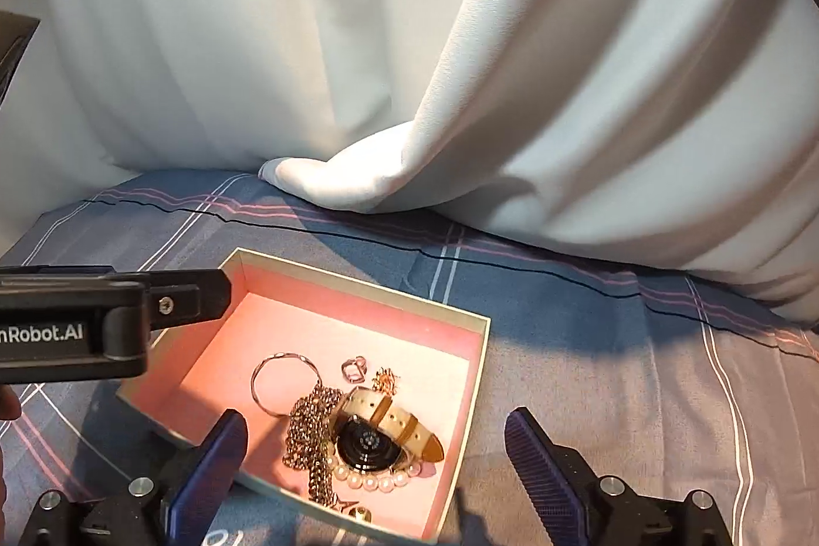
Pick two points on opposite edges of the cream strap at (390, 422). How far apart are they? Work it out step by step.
Real size ≈ 5.7 cm
Endpoints: (340, 403), (439, 440)
Size in the image = √((439 - 340)² + (440 - 403)²) = 106 px
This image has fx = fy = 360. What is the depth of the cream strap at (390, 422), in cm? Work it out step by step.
Depth = focal length · real size / size in the image = 360 · 5.7 / 106 = 19.4 cm
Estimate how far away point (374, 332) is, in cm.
28.0
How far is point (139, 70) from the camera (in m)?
0.283
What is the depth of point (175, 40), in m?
0.249
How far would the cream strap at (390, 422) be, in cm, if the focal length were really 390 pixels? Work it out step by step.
Depth = focal length · real size / size in the image = 390 · 5.7 / 106 = 21.0 cm
